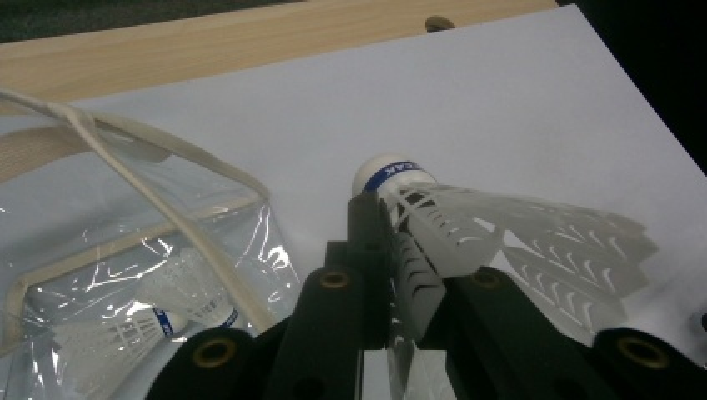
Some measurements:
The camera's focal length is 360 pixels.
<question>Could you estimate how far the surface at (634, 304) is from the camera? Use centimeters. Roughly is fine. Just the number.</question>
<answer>41</answer>
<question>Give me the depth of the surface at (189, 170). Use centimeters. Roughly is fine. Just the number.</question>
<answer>35</answer>
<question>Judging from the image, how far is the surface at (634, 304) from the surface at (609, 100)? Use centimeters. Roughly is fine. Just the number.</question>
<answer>29</answer>
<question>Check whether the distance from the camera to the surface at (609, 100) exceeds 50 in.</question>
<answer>No</answer>
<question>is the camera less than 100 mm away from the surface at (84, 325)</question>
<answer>No</answer>
